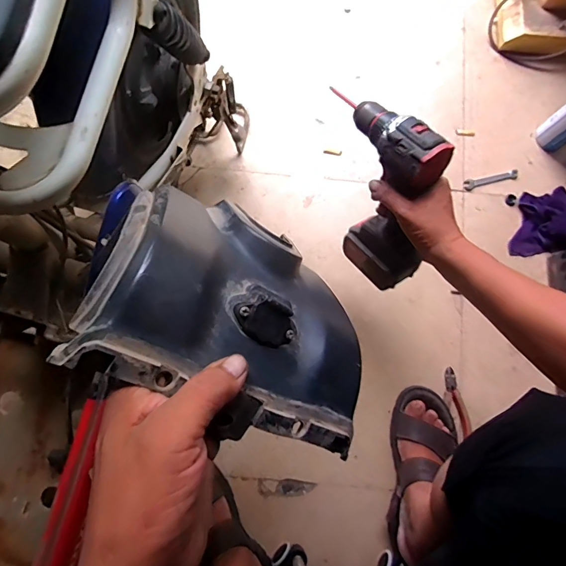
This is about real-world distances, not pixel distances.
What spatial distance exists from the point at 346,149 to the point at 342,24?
12.44 inches

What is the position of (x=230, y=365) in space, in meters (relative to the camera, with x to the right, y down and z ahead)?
(-0.031, 0.049, 0.234)

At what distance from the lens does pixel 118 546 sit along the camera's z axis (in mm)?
179

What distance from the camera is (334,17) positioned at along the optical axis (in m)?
0.91

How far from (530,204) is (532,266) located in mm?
138

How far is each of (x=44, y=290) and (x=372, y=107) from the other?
46.2cm

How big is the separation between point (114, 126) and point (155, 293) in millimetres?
360

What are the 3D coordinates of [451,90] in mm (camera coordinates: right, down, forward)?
(372, -425, 873)

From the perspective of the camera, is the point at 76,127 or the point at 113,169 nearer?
the point at 76,127

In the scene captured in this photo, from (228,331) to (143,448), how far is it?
88 mm

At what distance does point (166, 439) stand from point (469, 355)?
0.74 m

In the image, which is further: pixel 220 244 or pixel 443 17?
pixel 443 17

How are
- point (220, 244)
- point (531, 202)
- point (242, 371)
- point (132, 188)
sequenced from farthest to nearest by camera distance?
point (531, 202), point (132, 188), point (220, 244), point (242, 371)

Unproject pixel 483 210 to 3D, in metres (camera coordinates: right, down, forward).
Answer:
(0.423, -0.153, 0.835)

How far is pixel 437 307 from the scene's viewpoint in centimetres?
78.5

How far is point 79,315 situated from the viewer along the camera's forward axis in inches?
8.64

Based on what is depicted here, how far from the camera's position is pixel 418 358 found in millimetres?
794

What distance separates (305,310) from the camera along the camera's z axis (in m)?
0.30

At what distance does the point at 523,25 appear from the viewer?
844 millimetres

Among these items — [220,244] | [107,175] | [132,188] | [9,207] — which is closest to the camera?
[220,244]

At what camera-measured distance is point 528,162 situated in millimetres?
859

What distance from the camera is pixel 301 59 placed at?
0.92 m

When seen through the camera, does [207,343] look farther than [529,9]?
No
